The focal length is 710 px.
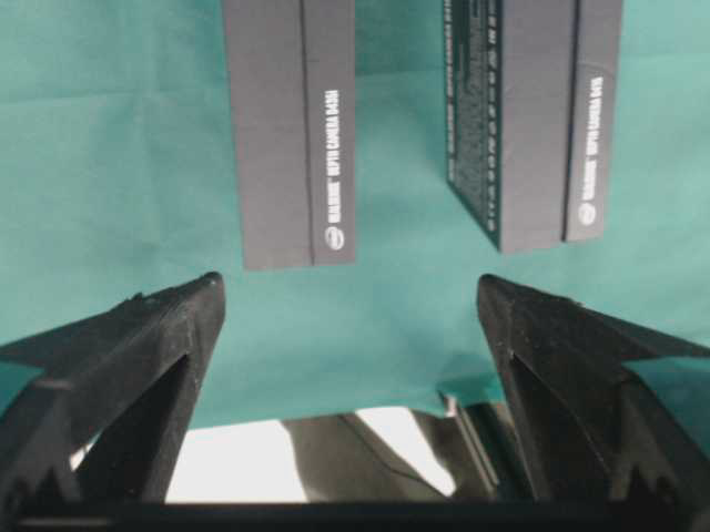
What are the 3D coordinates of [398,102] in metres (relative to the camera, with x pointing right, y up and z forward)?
(0.030, 0.087, 0.391)

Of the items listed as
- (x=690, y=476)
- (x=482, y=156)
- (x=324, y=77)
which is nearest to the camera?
(x=690, y=476)

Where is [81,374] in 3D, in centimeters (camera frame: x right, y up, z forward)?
(-3.7, -1.6, 10.0)

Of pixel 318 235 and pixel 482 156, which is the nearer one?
pixel 318 235

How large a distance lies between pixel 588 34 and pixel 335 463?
32.7 cm

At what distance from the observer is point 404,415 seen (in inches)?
19.25

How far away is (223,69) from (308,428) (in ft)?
0.81

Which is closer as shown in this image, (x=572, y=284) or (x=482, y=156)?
(x=482, y=156)

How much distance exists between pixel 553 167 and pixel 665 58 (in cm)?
13.9

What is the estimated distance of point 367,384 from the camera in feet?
1.53

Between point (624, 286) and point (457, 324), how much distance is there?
4.67 inches

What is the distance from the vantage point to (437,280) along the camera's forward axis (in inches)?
17.60

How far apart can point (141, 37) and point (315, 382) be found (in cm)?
23.7

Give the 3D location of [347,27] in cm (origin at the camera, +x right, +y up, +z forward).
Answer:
(0.1, 9.3, 28.0)

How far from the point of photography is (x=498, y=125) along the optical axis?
32.1cm

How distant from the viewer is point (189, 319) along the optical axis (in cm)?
14.1

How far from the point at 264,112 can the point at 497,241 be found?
132 millimetres

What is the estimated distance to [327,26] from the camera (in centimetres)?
27.8

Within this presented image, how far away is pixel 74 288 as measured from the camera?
408mm

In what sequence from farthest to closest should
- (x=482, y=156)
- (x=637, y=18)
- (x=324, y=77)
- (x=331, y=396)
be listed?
(x=331, y=396)
(x=637, y=18)
(x=482, y=156)
(x=324, y=77)

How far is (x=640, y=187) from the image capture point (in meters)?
0.45

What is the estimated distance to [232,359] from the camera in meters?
0.45

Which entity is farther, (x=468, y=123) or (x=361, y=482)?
(x=361, y=482)
